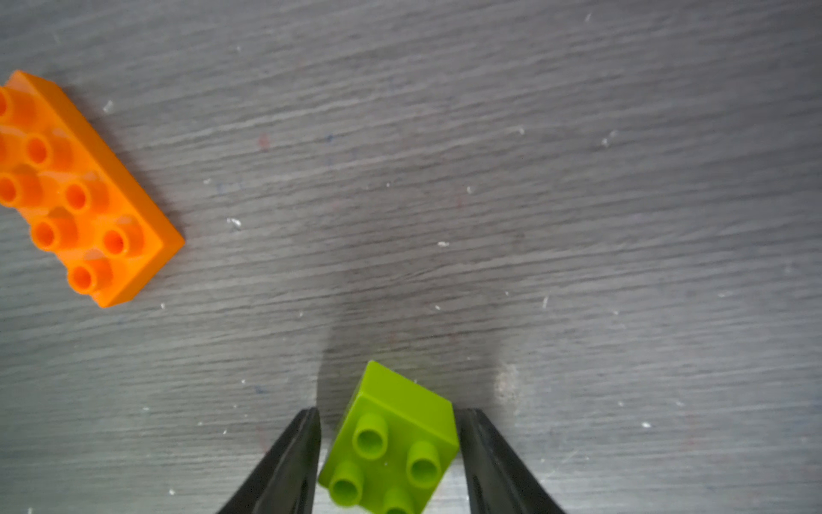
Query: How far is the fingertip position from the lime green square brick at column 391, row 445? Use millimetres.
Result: 13
